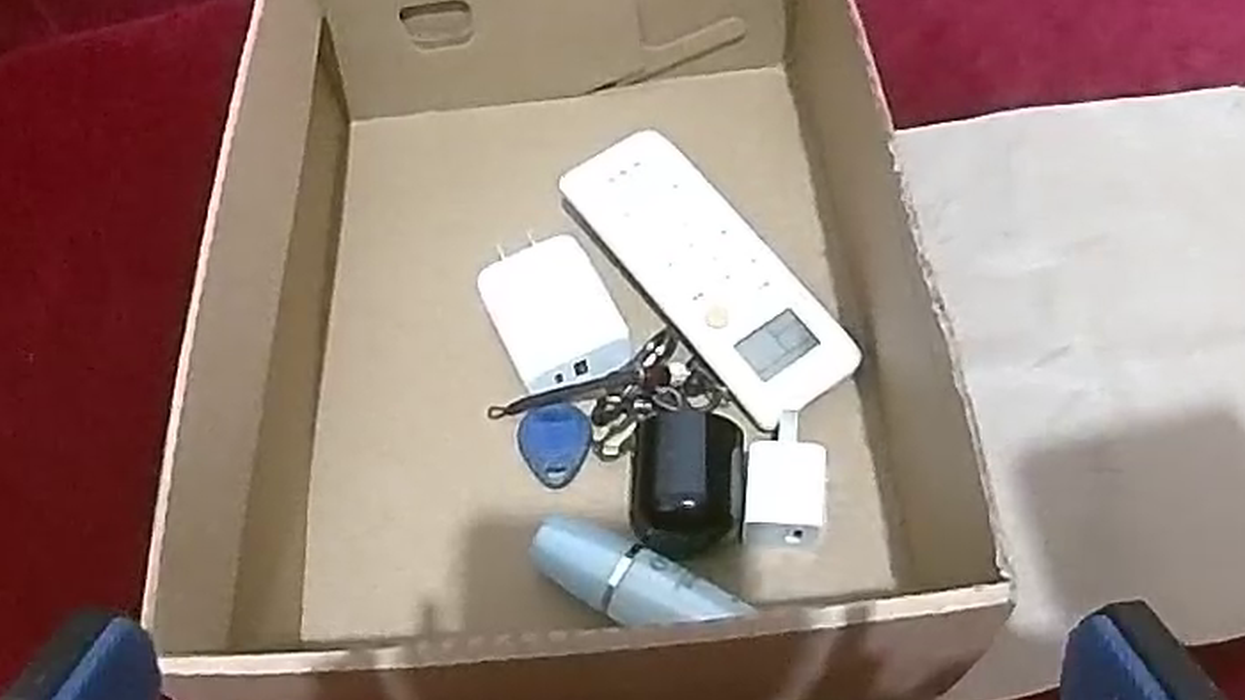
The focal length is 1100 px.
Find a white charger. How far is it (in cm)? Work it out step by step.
Position in the image: (553, 317)
Edges: (500, 340), (608, 289)
Size in the image = √((608 − 500)² + (340 − 289)²) = 119 px
True size ≈ 4.3 cm
Distance from the camera = focal length × true size / size in the image = 1100 × 4.3 / 119 = 39.7 cm
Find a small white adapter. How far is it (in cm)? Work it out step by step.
Position in the image: (785, 487)
Edges: (786, 429), (786, 548)
Size in the image = 548 − 429 = 119 px
True size ≈ 4.0 cm
Distance from the camera = focal length × true size / size in the image = 1100 × 4.0 / 119 = 37.0 cm
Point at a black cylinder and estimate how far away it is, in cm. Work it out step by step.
Position in the image: (686, 478)
Edges: (683, 560), (692, 408)
Size in the image = √((692 − 683)² + (560 − 408)²) = 152 px
True size ≈ 5.0 cm
Distance from the camera = focal length × true size / size in the image = 1100 × 5.0 / 152 = 36.2 cm
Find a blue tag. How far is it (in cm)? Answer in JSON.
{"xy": [562, 441], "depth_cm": 39.1}
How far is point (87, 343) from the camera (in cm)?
45.3
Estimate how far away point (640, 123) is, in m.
0.482
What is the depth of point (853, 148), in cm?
38.2
